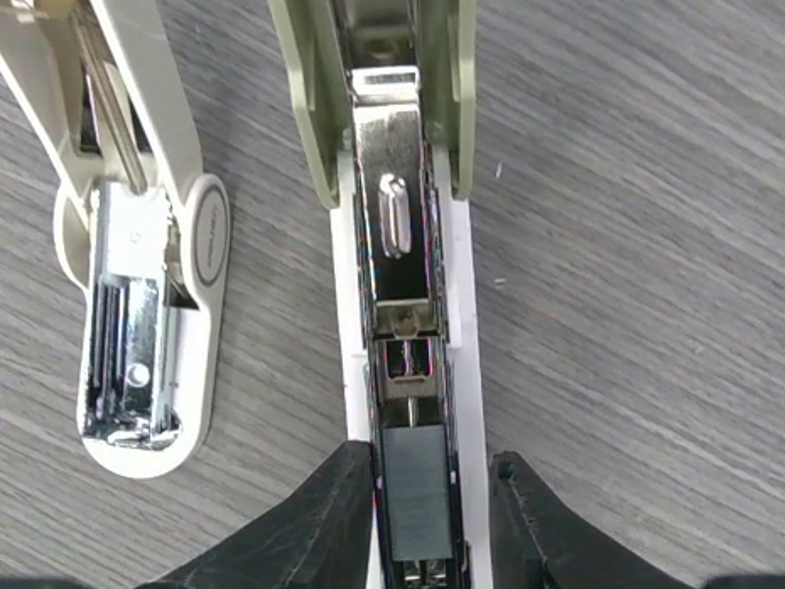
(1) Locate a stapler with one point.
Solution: x=395, y=230
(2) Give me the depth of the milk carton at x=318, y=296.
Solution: This photo doesn't show any milk carton.
